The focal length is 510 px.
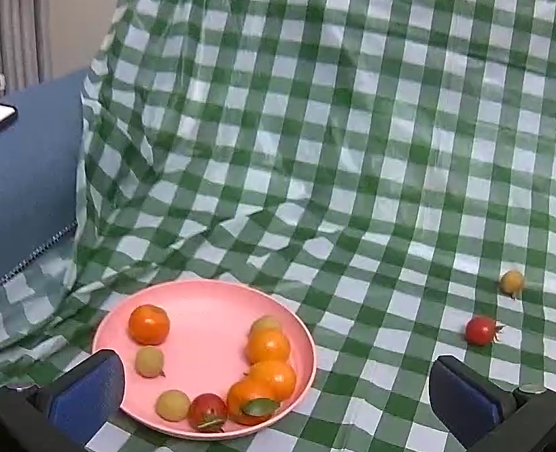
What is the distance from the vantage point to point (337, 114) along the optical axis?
0.709m

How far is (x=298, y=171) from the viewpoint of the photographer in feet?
2.350

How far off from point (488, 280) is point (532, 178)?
0.173 meters

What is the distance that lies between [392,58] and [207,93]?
10.71 inches

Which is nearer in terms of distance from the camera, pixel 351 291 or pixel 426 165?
pixel 351 291

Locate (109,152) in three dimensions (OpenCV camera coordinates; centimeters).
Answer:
(-21.0, -9.2, 60.5)

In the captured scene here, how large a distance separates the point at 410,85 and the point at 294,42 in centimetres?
17.9

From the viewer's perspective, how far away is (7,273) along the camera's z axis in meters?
0.468

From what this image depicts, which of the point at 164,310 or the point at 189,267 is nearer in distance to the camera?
the point at 164,310

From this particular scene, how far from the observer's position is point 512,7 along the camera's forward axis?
0.636 metres

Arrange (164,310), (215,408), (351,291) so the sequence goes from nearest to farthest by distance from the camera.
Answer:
(215,408), (164,310), (351,291)

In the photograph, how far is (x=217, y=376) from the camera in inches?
16.94

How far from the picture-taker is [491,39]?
2.148 ft

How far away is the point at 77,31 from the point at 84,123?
0.625 m

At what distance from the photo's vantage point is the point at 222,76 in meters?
0.726

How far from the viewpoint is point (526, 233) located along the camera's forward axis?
2.024 feet

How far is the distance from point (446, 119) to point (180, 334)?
1.524ft

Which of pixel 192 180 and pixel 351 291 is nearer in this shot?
pixel 351 291

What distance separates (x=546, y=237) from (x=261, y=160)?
410mm

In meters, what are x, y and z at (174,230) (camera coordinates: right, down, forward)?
(-0.128, 0.005, 0.622)

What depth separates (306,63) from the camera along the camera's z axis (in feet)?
2.343

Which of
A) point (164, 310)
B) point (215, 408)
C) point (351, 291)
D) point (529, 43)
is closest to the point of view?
point (215, 408)

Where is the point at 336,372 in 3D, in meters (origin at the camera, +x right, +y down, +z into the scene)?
(0.054, 0.134, 0.450)
